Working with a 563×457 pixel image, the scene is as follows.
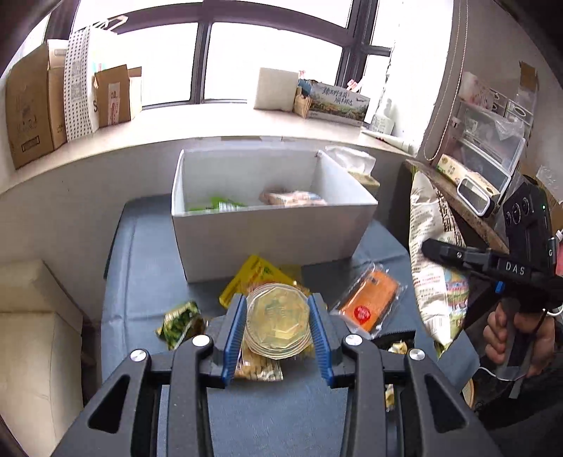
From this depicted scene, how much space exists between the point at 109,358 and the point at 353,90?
1.108 meters

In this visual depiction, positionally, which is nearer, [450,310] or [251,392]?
[450,310]

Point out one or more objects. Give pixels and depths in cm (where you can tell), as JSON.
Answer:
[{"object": "yellow packet", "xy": [256, 277], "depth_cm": 27.0}, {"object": "pale packet", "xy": [291, 198], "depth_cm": 36.4}, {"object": "small green packet", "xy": [179, 322], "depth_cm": 21.1}, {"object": "clear jelly cup", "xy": [277, 324]}, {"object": "open white box", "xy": [267, 239], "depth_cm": 27.7}, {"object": "orange packet", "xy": [369, 302], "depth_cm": 29.5}]

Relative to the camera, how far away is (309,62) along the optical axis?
0.771 meters

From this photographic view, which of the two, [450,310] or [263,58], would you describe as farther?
[263,58]

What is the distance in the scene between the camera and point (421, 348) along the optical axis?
0.253m

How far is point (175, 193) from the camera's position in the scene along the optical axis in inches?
9.73

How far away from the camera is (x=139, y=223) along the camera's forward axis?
36.0cm

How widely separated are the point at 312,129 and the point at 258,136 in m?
0.209

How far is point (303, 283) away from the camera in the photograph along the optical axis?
12.64 inches

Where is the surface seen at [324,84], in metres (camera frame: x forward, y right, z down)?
(0.633, 0.173, -0.594)

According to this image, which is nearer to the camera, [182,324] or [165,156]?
[182,324]

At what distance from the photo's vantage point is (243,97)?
82.4 cm

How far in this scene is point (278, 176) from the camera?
1.445 ft

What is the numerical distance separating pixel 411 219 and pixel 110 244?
0.642 meters

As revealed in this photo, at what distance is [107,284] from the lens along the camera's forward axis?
25.8cm

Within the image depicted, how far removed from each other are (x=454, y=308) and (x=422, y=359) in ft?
0.377

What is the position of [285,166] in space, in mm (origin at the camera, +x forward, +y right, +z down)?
(430, 15, -161)
